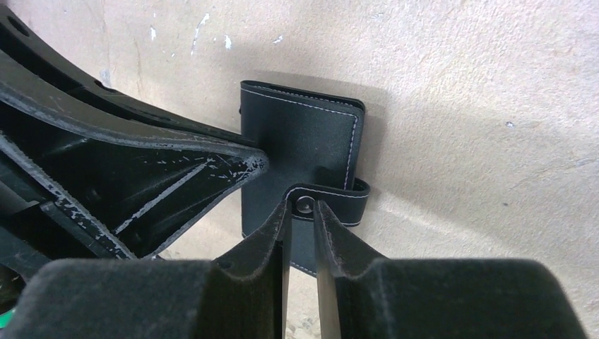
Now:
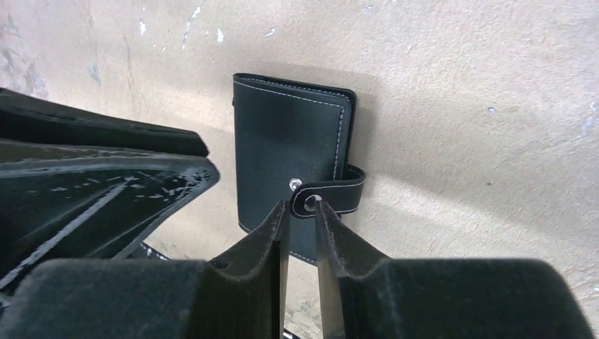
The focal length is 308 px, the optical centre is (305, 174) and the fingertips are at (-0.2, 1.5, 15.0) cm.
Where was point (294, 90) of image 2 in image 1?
[305, 99]
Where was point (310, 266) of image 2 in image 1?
[312, 279]
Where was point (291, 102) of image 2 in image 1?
[302, 111]
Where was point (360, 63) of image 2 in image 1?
[370, 73]
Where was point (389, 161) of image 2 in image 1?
[398, 175]
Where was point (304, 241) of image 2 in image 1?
[305, 250]
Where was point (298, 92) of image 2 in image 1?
[309, 101]
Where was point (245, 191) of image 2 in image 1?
[250, 201]
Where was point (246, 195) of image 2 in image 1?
[251, 205]
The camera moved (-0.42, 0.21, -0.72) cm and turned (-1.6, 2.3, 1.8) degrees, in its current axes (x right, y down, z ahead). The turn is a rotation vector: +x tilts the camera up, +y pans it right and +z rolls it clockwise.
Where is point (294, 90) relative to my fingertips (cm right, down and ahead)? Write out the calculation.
Same point in image 1: (305, 99)
Lens distortion: small
Corrected for the turn = (305, 99) rotated by (1.6, -2.3, -1.8) degrees = (290, 90)
Shift in x = 290 - 294 = -4 px, too small to triangulate
Depth ≈ 16.1 cm
Right of the camera = (x - centre x) · depth / focal length = (294 - 305) · 16.1 / 308 = -0.6 cm
Down from the camera = (y - centre y) · depth / focal length = (90 - 174) · 16.1 / 308 = -4.4 cm
Offset = (right, down, depth) - fingertips = (-0.6, -4.4, 16.1) - (-0.2, 1.5, 15.0) = (-0.4, -5.9, 1.1) cm
Would the fingertips close on that exact spot? no
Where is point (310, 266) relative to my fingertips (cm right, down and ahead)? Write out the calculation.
Same point in image 1: (312, 279)
Lens distortion: small
Corrected for the turn = (312, 279) rotated by (1.6, -2.3, -1.8) degrees = (303, 269)
Shift in x = 303 - 310 = -7 px, too small to triangulate
Depth ≈ 22.5 cm
Right of the camera = (x - centre x) · depth / focal length = (310 - 305) · 22.5 / 308 = 0.4 cm
Down from the camera = (y - centre y) · depth / focal length = (266 - 174) · 22.5 / 308 = 6.7 cm
Offset = (right, down, depth) - fingertips = (0.4, 6.7, 22.5) - (-0.2, 1.5, 15.0) = (0.6, 5.2, 7.5) cm
Would the fingertips close on that exact spot? no
